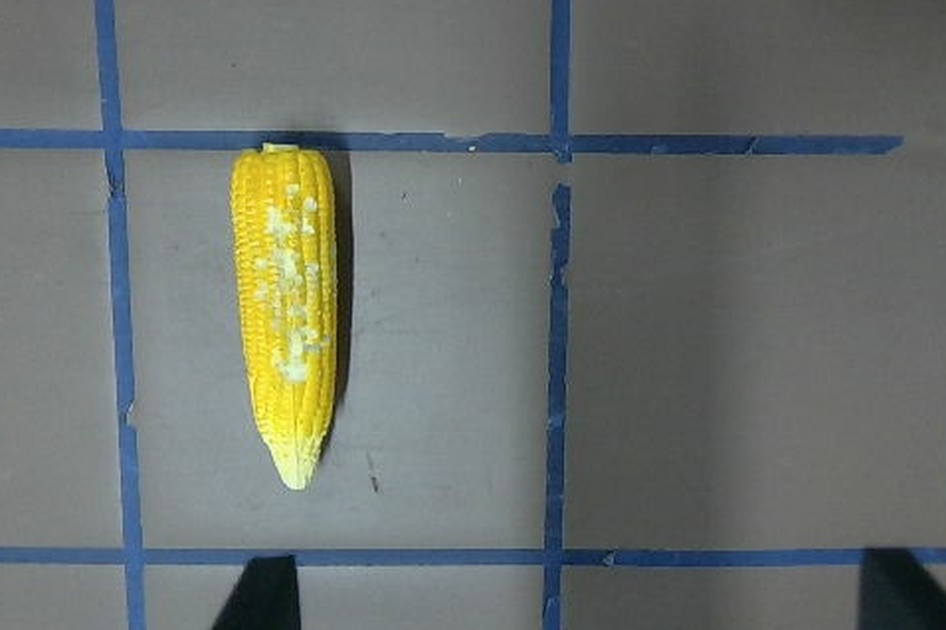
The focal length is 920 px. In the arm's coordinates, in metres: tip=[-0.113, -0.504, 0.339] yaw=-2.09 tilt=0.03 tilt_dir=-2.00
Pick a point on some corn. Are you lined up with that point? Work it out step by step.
Corn: at (282, 183)
Where the gripper would land: (511, 280)
Gap right in the picture: about -0.112 m
Gap up in the picture: about 0.058 m
Picture right, in the arm's axes = (cos(yaw), sin(yaw)) = (cos(-2.09), sin(-2.09)) = (-0.496, -0.868)
Picture up, in the arm's axes = (-sin(yaw), cos(yaw)) = (0.868, -0.496)
Move = gap right * picture right + gap up * picture up = -0.112 * (-0.496, -0.868) + 0.058 * (0.868, -0.496) = (0.106, 0.068) m
Target = tip + move = (-0.113, -0.504) + (0.106, 0.068) = (-0.007, -0.436) m
Distance to move = sqrt(0.106^2 + 0.068^2) = 0.126 m
Lined up (within 0.02 m)? 0.126 >= 0.02, so no
